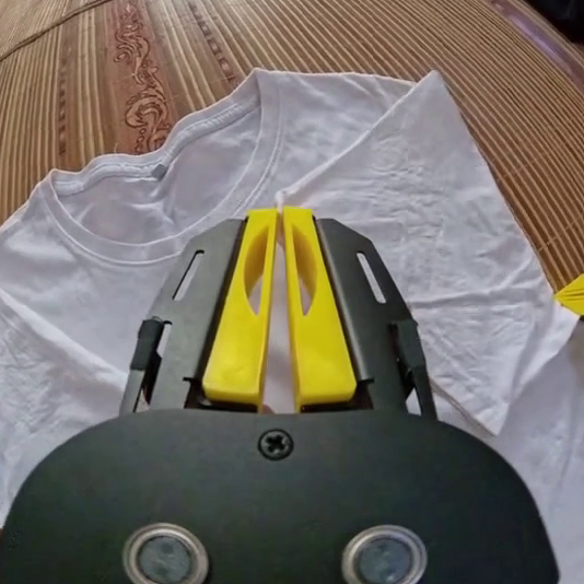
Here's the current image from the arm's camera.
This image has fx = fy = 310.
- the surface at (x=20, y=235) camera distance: 0.482 meters.
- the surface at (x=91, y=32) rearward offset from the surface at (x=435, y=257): 0.121 meters.
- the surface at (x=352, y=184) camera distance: 0.480 meters.
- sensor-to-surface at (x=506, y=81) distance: 0.522 meters.
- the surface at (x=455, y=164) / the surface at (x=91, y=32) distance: 1.083 meters.
